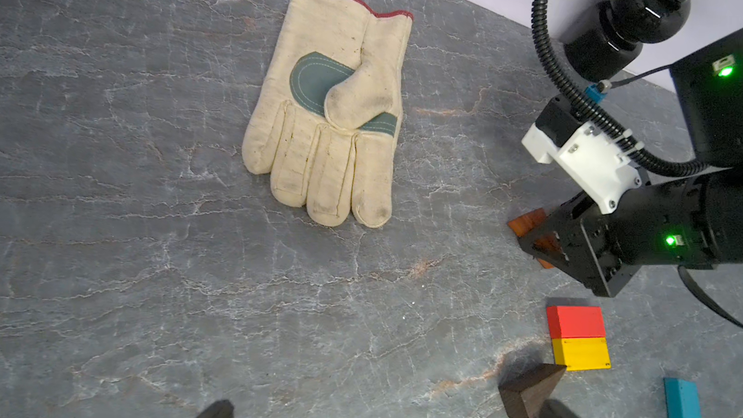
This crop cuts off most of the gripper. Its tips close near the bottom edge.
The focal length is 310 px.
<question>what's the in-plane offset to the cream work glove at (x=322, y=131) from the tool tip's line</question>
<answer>Left: 5.3 centimeters, up: 4.5 centimeters.</answer>
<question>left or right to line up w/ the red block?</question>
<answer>Right.</answer>
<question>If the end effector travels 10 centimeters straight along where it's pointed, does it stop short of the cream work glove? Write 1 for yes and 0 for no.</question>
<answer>1</answer>
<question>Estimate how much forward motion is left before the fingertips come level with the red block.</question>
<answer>18.6 centimeters.</answer>
